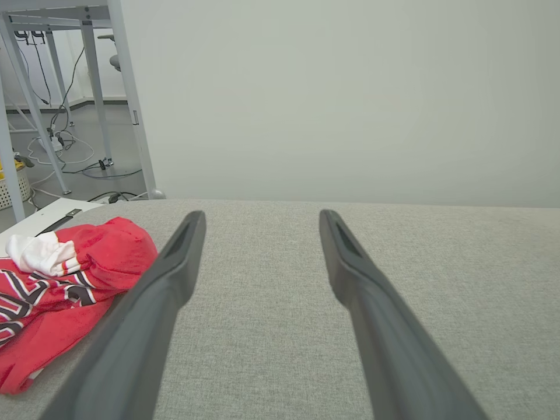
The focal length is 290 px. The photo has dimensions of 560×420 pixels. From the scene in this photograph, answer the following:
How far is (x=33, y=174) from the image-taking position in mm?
1328

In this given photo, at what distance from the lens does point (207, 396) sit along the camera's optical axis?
0.213 metres

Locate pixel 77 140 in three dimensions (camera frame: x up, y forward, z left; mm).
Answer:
(482, 1808, 1409)

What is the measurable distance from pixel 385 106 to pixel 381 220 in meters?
0.300

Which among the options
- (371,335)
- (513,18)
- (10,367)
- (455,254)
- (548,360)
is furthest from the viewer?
(513,18)

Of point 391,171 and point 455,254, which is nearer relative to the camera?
point 455,254

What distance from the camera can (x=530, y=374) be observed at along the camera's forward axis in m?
0.242

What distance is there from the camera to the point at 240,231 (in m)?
0.389

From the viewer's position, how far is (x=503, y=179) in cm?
69.0

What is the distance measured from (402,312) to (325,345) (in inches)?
8.17

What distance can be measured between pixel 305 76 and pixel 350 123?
0.140m

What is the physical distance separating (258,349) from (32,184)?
1571 mm

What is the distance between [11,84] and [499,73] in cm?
316.4

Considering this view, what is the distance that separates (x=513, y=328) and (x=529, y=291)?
0.218 ft

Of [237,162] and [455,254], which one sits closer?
[455,254]

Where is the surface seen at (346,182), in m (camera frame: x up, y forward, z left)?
(0.068, 0.705, -0.159)

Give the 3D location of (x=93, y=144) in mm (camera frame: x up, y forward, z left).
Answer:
(431, 1736, 1236)

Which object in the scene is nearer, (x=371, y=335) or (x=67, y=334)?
(x=371, y=335)

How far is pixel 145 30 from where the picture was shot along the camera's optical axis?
1.762 ft

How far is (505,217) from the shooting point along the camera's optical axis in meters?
0.468

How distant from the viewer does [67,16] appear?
0.993 m

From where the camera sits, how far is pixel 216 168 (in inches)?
27.51

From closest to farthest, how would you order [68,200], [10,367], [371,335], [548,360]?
1. [371,335]
2. [10,367]
3. [548,360]
4. [68,200]
